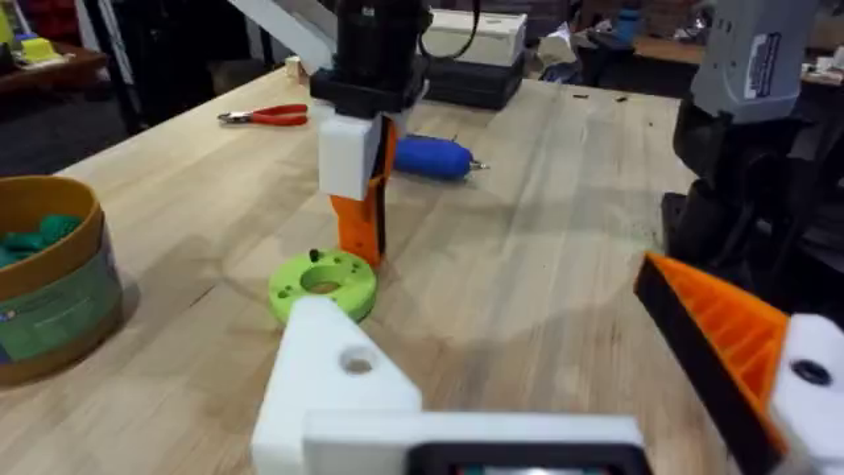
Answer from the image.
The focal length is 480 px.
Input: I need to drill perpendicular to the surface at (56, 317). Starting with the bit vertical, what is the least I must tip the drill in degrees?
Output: 85
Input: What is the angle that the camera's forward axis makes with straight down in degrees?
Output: 55
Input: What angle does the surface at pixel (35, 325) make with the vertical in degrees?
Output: 5
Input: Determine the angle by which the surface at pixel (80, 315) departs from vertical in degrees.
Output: 6
